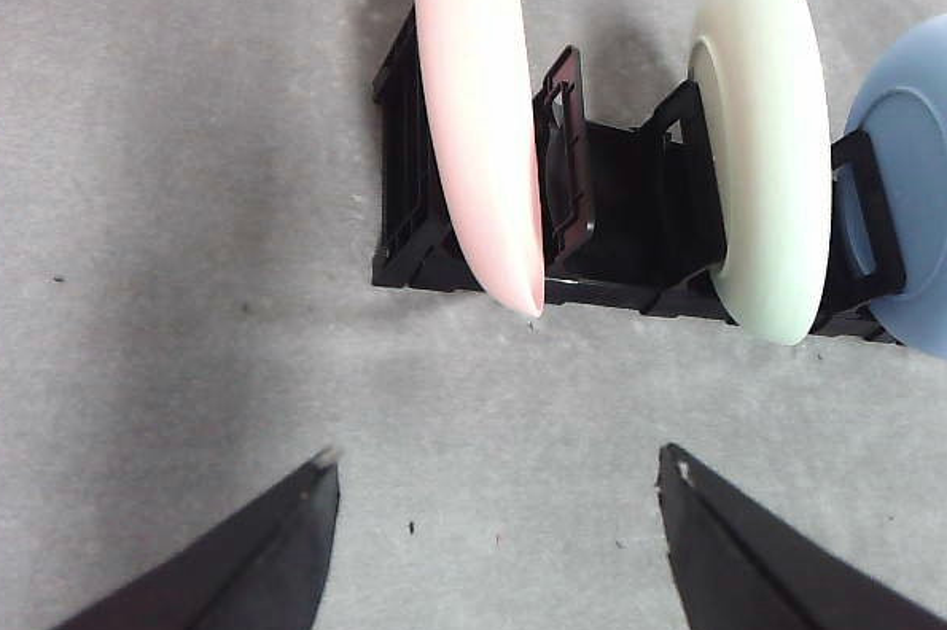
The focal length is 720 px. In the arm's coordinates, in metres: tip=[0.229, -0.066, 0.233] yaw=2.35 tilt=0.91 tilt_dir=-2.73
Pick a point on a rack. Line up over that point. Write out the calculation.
Rack: at (618, 217)
Spot straight below the gripper: (286, 584)
Gap right in the picture ~ 0.165 m
Gap up in the picture ~ 0.210 m
Picture right, in the arm's axes = (cos(yaw), sin(yaw)) = (cos(2.35), sin(2.35)) = (-0.703, 0.711)
Picture up, in the arm's axes = (-sin(yaw), cos(yaw)) = (-0.711, -0.703)
Move = gap right * picture right + gap up * picture up = 0.165 * (-0.703, 0.711) + 0.210 * (-0.711, -0.703) = (-0.265, -0.030) m
New position = tip + move = (0.229, -0.066) + (-0.265, -0.030) = (-0.036, -0.096) m
Distance to move = sqrt((-0.265)**2 + (-0.030)**2) = 0.267 m
Already lined up (within 0.02 m)? 0.267 >= 0.02, so no
